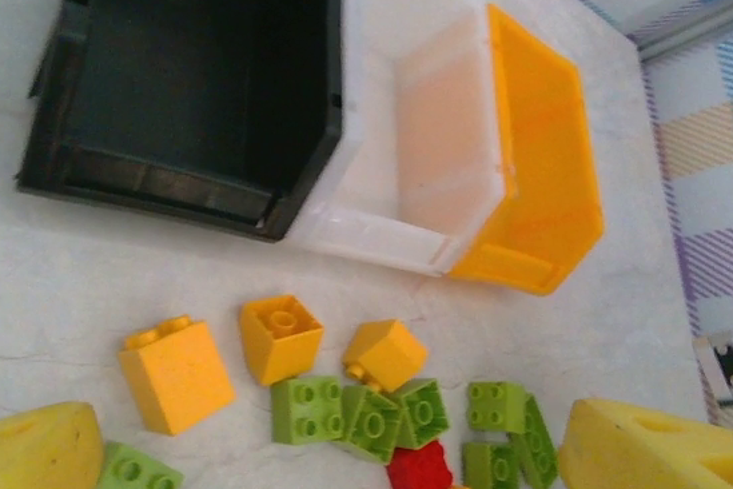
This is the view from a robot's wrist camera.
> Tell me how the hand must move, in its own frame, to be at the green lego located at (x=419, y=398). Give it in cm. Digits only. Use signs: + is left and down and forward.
(-5.6, 15.9, 17.2)
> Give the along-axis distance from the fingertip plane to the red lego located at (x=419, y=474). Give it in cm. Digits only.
13.9
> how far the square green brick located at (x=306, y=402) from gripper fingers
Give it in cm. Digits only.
17.5
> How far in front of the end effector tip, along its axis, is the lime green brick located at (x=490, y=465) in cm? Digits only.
16.7
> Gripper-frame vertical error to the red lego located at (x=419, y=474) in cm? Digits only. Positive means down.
18.5
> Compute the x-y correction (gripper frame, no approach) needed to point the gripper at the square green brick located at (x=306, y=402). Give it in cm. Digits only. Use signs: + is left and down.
(1.1, 11.8)
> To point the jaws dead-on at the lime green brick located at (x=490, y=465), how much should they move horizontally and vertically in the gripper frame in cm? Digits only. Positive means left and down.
(-10.5, 21.1)
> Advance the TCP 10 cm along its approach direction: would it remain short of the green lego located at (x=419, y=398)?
Yes.
